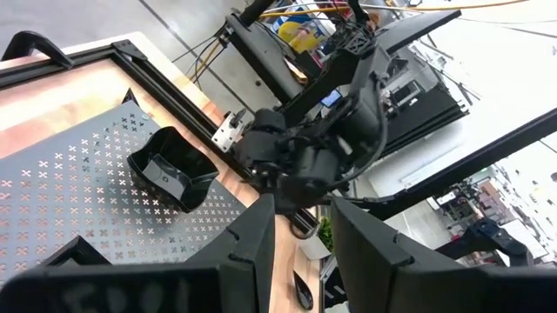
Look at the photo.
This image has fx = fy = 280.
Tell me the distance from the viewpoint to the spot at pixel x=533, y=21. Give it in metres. 3.046
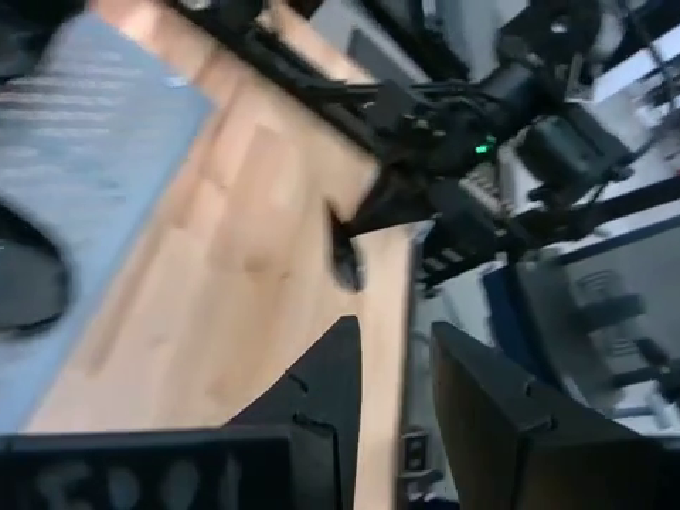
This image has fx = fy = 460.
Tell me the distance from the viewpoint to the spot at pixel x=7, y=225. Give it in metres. 0.221
